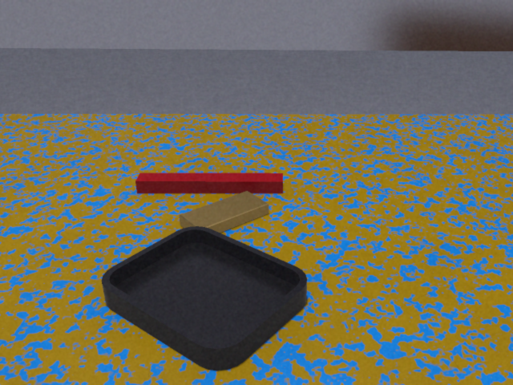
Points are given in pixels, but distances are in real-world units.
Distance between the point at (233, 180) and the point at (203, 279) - 144 millimeters
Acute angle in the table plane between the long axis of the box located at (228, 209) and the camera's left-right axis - 37 deg
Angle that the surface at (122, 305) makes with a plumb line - 0 deg
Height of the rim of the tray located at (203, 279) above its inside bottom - 12 millimeters
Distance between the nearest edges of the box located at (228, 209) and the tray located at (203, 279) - 4 millimeters
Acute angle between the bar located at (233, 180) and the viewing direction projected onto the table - 87 deg
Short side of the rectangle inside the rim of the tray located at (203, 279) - 87 millimeters
